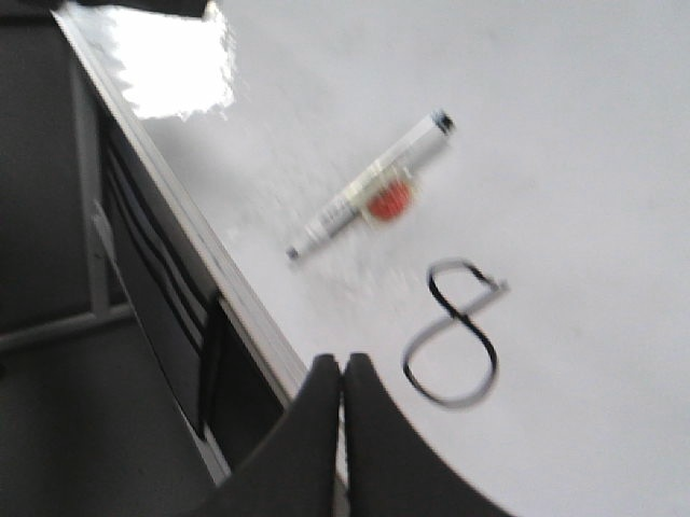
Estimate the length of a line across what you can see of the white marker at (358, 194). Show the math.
True size ≈ 14.2 cm
Edges: (289, 255), (449, 117)
Apparent size = sqrt((449 - 289)^2 + (255 - 117)^2) = 211 px
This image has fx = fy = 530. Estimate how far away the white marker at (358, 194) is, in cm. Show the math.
Distance = focal length * true size / apparent size = 530 * 14.2 / 211 = 35.7 cm
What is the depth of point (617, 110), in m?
0.287
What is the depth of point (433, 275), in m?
0.310
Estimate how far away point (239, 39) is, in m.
0.488
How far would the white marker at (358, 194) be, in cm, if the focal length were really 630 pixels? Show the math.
Distance = focal length * true size / apparent size = 630 * 14.2 / 211 = 42.4 cm
